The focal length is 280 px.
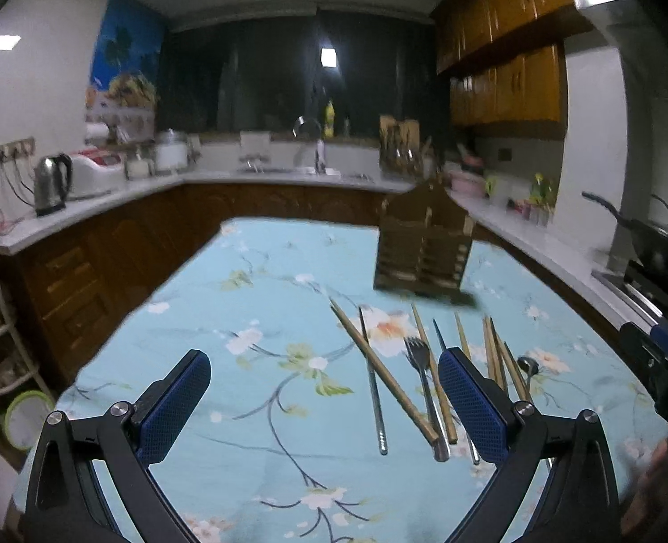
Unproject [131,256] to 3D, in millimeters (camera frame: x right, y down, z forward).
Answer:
(-889, -69, 979)

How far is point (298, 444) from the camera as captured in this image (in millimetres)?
187

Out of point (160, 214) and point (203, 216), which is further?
point (203, 216)

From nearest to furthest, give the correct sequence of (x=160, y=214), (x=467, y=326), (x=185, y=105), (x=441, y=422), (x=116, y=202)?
(x=441, y=422), (x=467, y=326), (x=116, y=202), (x=160, y=214), (x=185, y=105)

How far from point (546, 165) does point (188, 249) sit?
83.62 inches

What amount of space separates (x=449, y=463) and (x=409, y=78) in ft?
7.53

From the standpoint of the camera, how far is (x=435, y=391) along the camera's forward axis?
0.820ft

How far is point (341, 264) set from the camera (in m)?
0.52

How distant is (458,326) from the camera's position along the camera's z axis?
1.178 ft

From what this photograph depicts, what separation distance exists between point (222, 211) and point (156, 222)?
15.41 inches

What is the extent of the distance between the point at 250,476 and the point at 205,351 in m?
0.15

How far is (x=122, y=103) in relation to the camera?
1.26 meters

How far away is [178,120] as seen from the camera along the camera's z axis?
179.7 cm

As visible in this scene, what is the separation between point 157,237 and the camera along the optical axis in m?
1.17

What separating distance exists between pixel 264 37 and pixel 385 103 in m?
1.14

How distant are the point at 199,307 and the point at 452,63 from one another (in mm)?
1972

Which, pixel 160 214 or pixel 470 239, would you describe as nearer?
pixel 470 239

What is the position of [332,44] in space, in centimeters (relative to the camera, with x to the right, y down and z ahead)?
(1.0, -175.6, 161.1)

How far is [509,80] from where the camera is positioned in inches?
36.23

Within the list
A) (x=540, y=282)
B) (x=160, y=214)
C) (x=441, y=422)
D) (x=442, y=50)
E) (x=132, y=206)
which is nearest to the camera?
(x=441, y=422)

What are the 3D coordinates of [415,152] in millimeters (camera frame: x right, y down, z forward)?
(536, -776, 1636)

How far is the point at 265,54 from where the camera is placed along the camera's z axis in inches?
64.50
